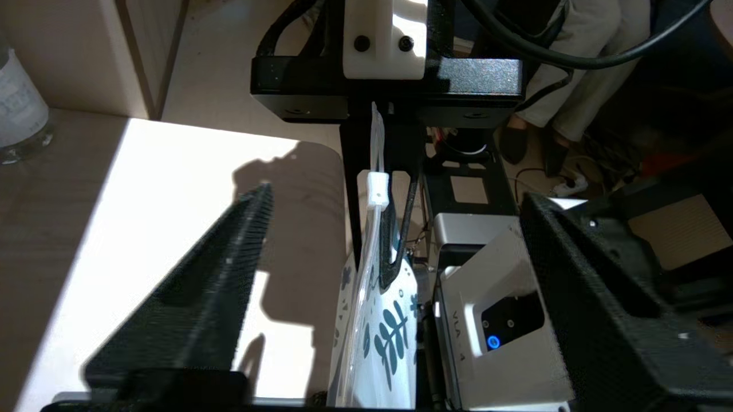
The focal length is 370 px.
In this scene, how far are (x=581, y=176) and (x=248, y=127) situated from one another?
1.467 meters

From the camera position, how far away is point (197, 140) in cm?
35.0

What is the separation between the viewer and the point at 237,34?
162.6 cm

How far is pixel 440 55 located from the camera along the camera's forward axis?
142mm

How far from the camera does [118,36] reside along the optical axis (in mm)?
276

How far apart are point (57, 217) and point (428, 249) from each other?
44.1cm

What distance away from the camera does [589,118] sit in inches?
62.96

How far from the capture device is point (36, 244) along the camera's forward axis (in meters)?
0.268

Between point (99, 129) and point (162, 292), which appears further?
point (99, 129)

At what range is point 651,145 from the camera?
1851mm

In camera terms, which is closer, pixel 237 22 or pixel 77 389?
pixel 77 389

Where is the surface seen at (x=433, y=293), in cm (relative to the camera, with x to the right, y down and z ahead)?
(9.6, 11.7, 53.7)

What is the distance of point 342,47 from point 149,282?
9.05 inches

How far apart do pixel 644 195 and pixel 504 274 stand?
5.69 inches

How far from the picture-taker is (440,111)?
15.8cm

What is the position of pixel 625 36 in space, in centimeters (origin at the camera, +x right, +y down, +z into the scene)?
(91.0, -61.8, 129.3)

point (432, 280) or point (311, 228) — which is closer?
point (311, 228)
